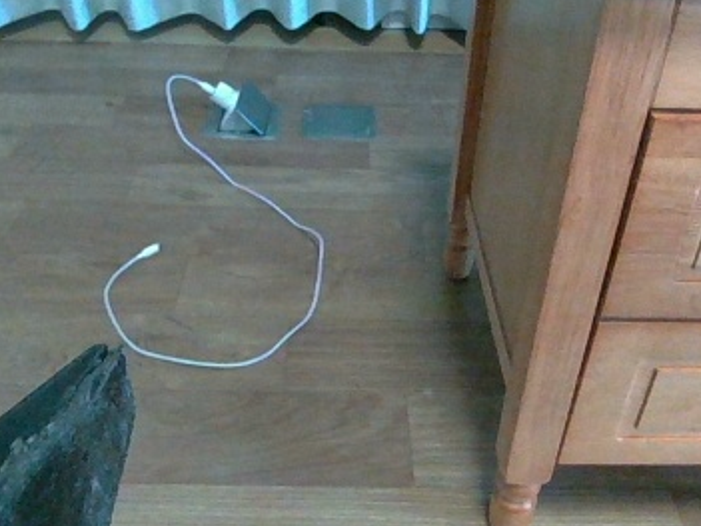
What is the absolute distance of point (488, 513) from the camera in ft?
2.34

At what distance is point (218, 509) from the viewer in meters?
0.72

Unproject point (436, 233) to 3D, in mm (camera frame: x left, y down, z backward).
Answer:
(-115, -41, -1066)

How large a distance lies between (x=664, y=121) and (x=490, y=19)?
0.35 metres

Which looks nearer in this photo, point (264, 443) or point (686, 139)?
point (686, 139)

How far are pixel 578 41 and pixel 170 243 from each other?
71.2 centimetres

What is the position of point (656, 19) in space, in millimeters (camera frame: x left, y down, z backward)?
(-154, -122, -389)

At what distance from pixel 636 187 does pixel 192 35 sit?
135.6cm

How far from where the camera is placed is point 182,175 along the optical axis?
46.45 inches

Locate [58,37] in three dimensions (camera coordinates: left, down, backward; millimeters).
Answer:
(594, -461, -1608)

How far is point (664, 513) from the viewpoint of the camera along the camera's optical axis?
714mm

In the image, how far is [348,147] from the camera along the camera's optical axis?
1258 mm

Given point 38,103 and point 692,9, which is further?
point 38,103

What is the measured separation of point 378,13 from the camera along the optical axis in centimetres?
158.6

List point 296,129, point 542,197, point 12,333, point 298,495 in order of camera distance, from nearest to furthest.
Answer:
point 542,197, point 298,495, point 12,333, point 296,129

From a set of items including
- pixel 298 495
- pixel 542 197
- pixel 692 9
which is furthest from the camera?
pixel 298 495

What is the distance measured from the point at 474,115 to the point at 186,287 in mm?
401

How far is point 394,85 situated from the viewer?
145.5 cm

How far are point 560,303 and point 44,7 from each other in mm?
1380

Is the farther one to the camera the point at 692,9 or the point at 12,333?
the point at 12,333

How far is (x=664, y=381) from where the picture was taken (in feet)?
1.82

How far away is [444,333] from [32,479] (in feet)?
2.75

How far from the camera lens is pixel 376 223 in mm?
1083
